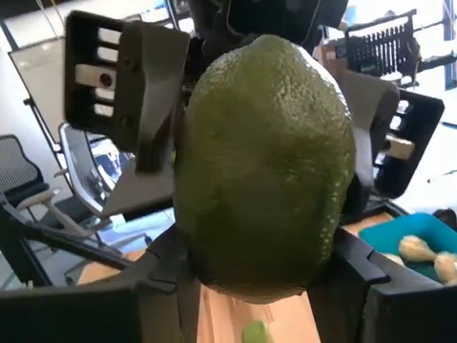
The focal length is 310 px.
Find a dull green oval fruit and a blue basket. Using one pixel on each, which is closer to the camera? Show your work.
Dull green oval fruit: pixel (267, 151), depth ≈ 7.5 cm
Blue basket: pixel (420, 225), depth ≈ 52.7 cm
Depths: 7.5 < 52.7
Closer to the camera: dull green oval fruit
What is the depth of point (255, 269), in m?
0.08
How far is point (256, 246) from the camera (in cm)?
8.0
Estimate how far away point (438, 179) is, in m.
2.30
